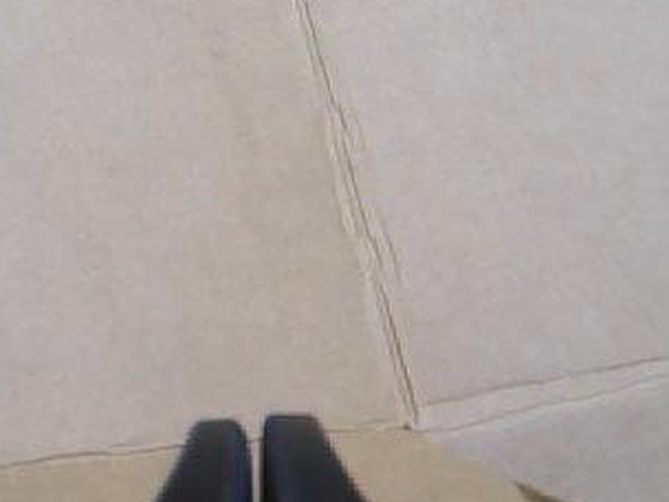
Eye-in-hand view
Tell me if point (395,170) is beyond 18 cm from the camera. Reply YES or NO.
YES.
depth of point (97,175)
25.5 cm.
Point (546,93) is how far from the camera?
26.3 cm.
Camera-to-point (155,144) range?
25.8 cm.
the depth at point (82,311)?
24.3 cm.
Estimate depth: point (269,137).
25.9 cm.
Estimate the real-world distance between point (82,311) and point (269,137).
6.0 cm.
